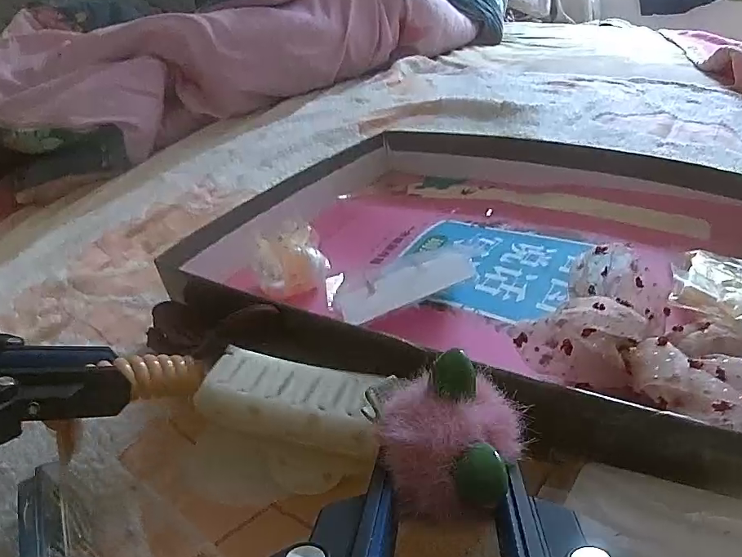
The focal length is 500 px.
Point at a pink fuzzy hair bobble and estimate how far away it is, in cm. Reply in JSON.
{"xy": [448, 431], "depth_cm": 10.8}
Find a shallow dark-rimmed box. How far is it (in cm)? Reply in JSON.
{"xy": [588, 424], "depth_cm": 14.2}
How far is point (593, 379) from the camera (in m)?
0.15
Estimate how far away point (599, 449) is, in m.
0.15
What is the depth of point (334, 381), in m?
0.17
